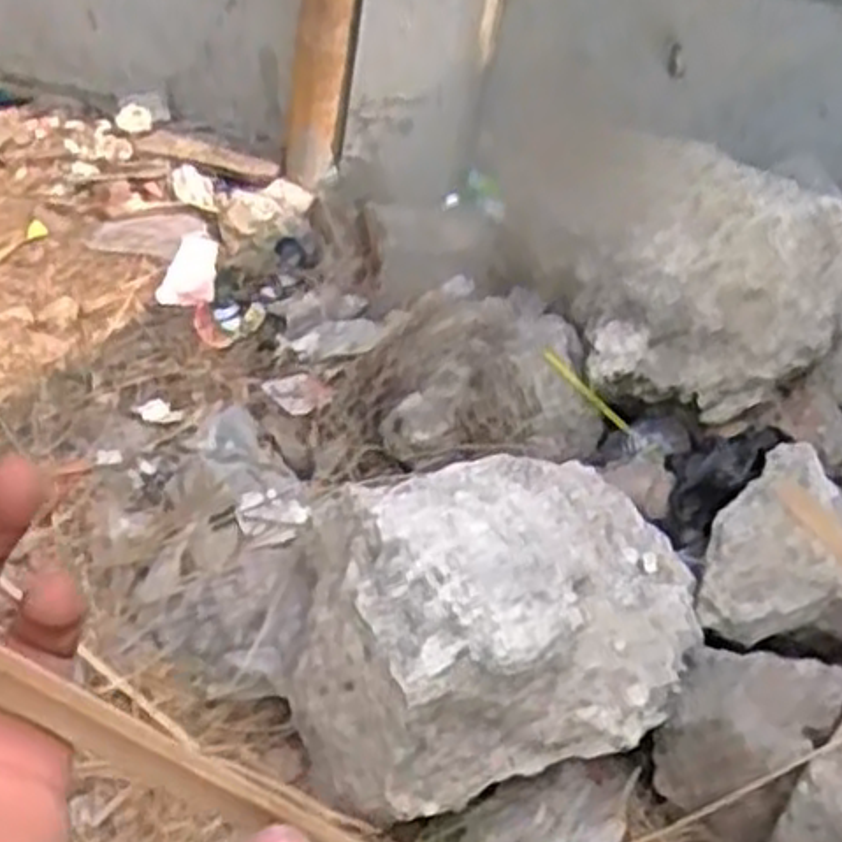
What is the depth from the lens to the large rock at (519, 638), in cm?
96.1
